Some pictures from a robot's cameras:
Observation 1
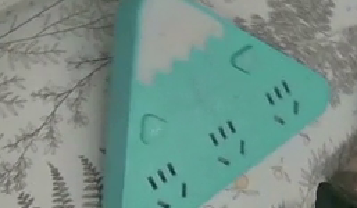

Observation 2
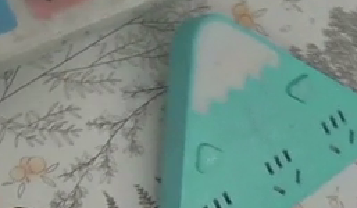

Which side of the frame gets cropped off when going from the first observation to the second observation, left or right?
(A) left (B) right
B
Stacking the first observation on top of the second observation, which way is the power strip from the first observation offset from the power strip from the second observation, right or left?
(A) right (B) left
B
